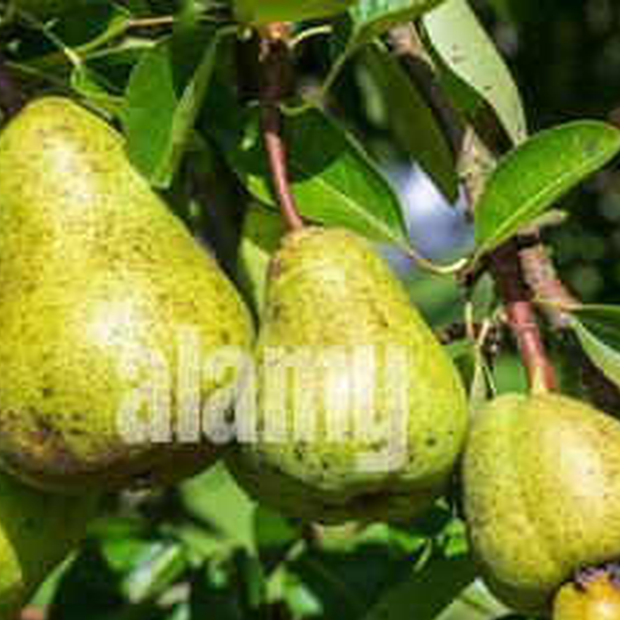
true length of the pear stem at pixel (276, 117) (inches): 2
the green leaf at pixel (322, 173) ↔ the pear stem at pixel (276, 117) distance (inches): 1
